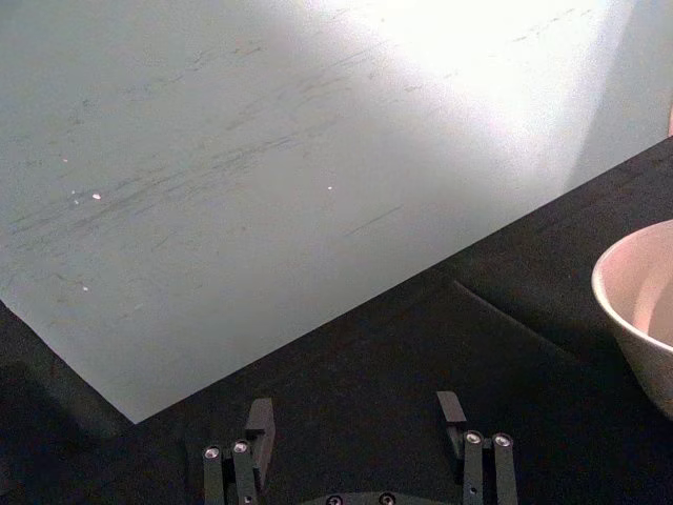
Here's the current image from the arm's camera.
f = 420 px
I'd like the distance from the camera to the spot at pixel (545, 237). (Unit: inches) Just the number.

16.4

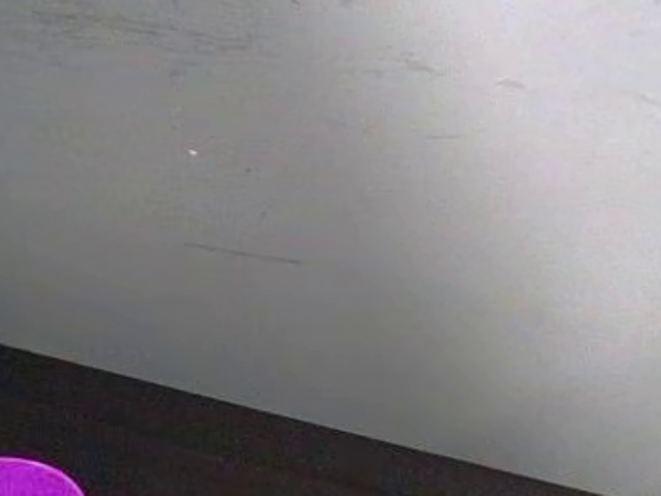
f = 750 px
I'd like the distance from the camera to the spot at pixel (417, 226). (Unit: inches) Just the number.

25.4

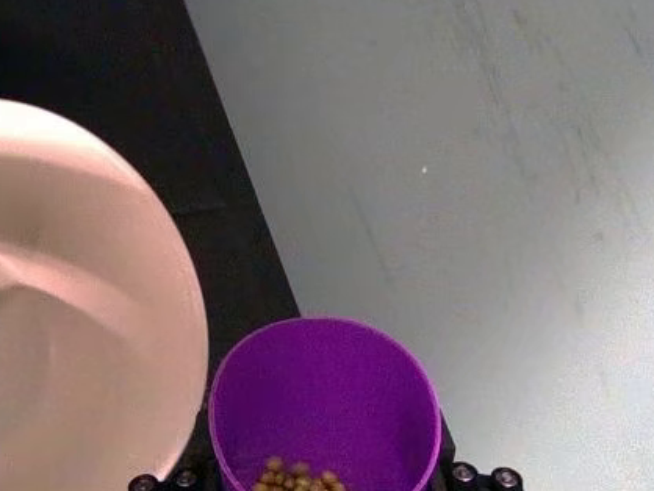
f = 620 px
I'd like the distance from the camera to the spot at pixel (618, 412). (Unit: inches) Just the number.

25.5

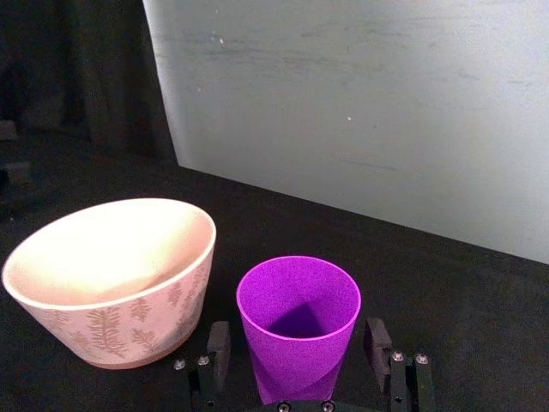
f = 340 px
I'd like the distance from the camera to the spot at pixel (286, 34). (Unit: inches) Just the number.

26.8

